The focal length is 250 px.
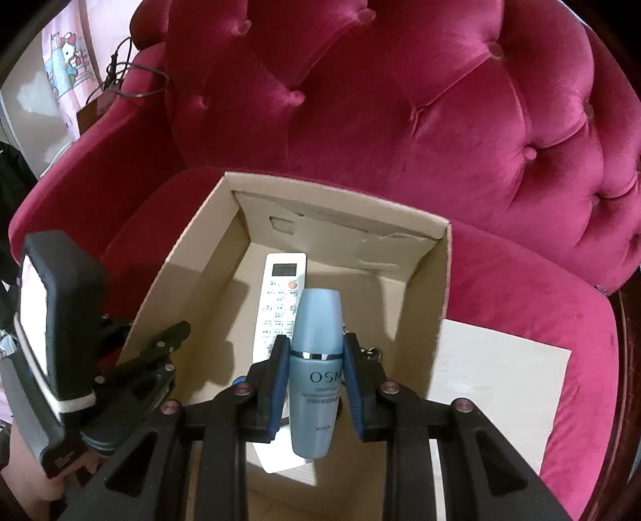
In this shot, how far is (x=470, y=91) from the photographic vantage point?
193 mm

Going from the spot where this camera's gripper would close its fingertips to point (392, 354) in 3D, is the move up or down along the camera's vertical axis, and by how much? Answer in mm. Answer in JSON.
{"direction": "down", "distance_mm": 43}

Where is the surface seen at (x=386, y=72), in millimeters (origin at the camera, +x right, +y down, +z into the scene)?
(87, -253, 219)

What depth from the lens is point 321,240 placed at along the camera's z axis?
259 millimetres

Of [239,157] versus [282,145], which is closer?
[282,145]

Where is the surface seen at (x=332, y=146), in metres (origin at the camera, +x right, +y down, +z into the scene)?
(0.024, -0.194, 0.329)

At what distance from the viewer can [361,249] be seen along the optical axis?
24.8 centimetres

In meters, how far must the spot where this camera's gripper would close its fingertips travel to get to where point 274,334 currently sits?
0.111

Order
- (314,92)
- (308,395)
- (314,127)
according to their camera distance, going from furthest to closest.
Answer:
1. (314,127)
2. (314,92)
3. (308,395)

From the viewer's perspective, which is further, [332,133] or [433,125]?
[332,133]

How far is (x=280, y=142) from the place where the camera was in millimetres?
352

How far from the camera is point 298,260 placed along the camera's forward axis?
28.0 centimetres

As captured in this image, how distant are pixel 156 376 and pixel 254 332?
0.445 ft

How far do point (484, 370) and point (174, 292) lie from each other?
12.94 inches

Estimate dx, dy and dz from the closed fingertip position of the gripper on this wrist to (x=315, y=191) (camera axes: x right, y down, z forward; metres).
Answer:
(-0.002, -0.109, 0.071)

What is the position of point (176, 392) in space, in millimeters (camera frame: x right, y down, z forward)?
(-151, 125, 215)

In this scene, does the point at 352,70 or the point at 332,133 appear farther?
the point at 332,133

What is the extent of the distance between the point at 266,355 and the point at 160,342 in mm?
99

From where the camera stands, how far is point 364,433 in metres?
0.064

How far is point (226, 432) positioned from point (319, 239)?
0.220 meters

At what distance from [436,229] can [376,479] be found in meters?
0.203

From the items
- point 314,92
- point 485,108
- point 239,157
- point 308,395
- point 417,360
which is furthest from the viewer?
point 239,157

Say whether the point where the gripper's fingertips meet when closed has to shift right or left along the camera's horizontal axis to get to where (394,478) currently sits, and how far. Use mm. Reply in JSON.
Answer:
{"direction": "right", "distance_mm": 18}

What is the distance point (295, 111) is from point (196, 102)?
20.3 cm

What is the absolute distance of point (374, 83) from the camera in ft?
0.772

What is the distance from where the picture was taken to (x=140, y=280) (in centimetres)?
29.1

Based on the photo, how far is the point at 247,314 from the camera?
26.7 centimetres
